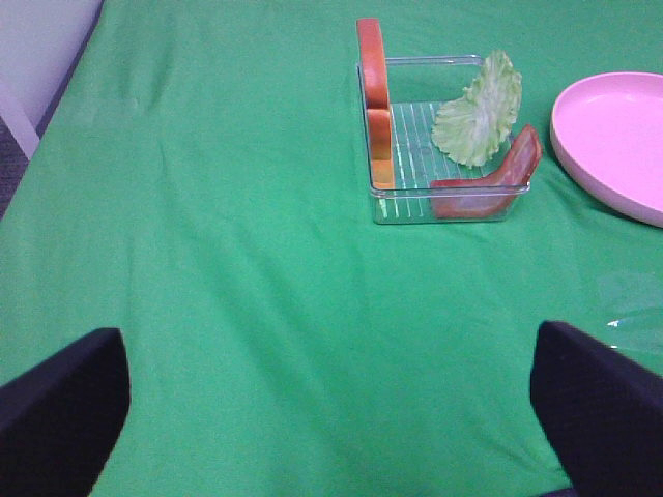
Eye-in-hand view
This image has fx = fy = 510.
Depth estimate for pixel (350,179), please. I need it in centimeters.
49.5cm or so.
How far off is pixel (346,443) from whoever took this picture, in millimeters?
It's about 342mm away.
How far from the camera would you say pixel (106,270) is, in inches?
Pixel (106,270) sits about 16.9in away.
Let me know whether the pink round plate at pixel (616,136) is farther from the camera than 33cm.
Yes
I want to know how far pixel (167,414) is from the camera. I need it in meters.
Around 0.355m.
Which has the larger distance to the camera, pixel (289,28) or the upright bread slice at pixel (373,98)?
That's pixel (289,28).
